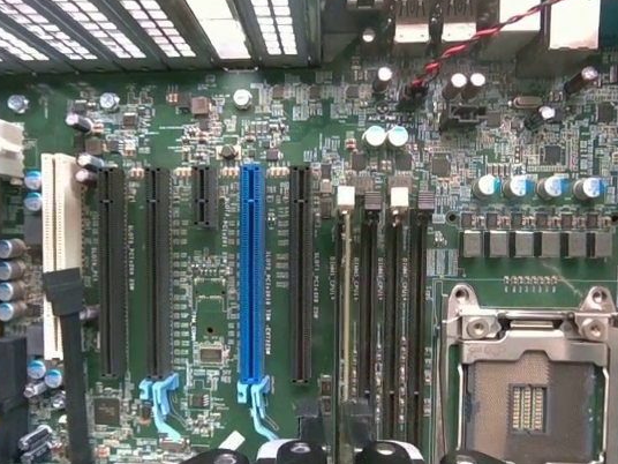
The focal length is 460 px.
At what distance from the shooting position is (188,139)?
197mm

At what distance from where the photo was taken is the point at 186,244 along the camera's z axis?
7.72 inches

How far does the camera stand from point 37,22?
0.15 metres

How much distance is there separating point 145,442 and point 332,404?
8.6 centimetres

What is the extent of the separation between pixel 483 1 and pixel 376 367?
0.487ft

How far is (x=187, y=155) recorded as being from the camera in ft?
0.65

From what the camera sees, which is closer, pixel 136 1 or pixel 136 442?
pixel 136 1

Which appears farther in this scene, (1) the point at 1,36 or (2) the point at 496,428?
(2) the point at 496,428

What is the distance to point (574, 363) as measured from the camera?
18.4 cm

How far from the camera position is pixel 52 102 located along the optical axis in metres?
0.20

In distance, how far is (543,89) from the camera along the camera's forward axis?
19.0 cm

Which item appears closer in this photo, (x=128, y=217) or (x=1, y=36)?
(x=1, y=36)

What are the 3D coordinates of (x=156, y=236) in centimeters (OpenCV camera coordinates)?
(-6.3, 0.2, 18.8)

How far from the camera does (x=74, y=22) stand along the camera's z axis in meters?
0.15

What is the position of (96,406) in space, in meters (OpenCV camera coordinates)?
(-0.095, 0.078, 0.197)

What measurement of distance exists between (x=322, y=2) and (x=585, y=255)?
0.465 ft

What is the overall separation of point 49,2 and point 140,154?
0.222ft
